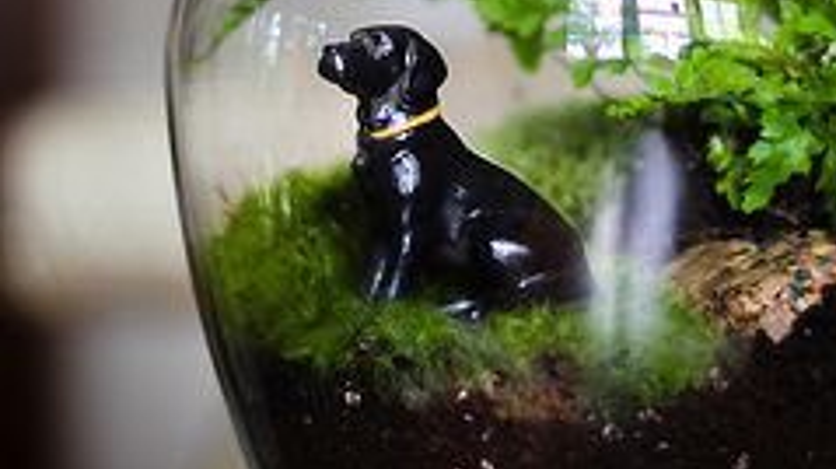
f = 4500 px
Need to know how long the black dog figurine seen at [442, 190] is before moving on.
Answer:
0.058 m
What is the depth value of the terrarium seen at [599, 96]?
Answer:
0.825 m
What's the depth of the black dog figurine seen at [442, 190] in this frame?
Answer:
0.811 m
If I drew a straight line from the black dog figurine seen at [442, 190] to the terrarium seen at [599, 96], how long would it be?
Answer:
0.036 m
